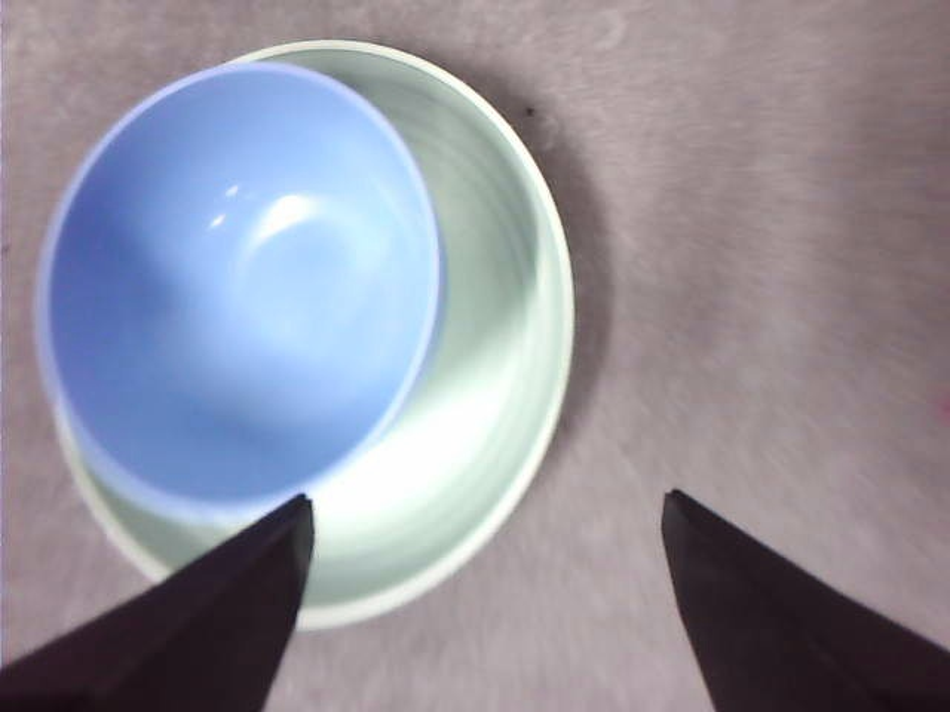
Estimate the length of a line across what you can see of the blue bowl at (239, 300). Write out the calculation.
Real span ≈ 13.6 cm
Opposite edges: (139, 105), (333, 467)
Span in pixels = sqrt((333 - 139)^2 + (467 - 105)^2) = 411 px
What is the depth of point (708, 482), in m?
0.219
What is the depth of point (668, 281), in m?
0.230
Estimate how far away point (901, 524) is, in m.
0.204
